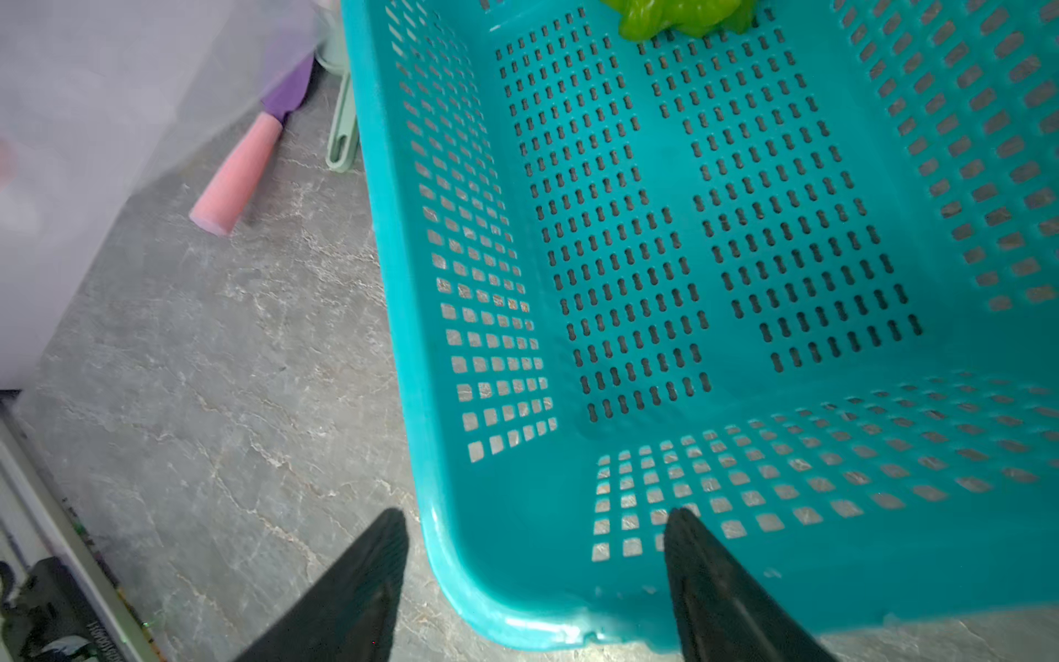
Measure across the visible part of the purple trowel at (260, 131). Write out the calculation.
Actual span ~ 15.4 cm
Edge pixels: (206, 229), (298, 64)
Apparent span = sqrt((298 - 206)**2 + (229 - 64)**2) = 189 px
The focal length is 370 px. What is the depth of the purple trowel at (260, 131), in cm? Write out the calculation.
Distance from the camera = focal length * actual span / apparent span = 370 * 15.4 / 189 = 30.1 cm
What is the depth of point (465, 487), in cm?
12.2
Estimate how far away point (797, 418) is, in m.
0.174
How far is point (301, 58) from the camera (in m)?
0.318
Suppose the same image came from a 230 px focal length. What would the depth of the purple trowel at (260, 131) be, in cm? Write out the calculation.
Distance from the camera = focal length * actual span / apparent span = 230 * 15.4 / 189 = 18.7 cm
